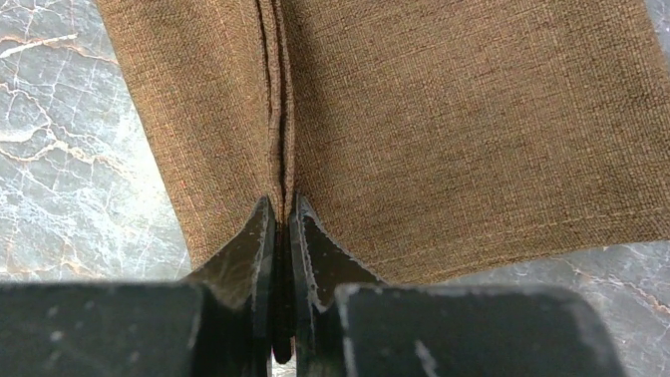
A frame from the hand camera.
> After a 7 cm push forward along its pointing axis, is the end effector still shy of the cloth at 401,66? Return JSON.
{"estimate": false}
> State the lateral offset of the cloth at 401,66 with respect to the gripper tips. [cm] Return JSON. Positive means right.
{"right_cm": 4.0}
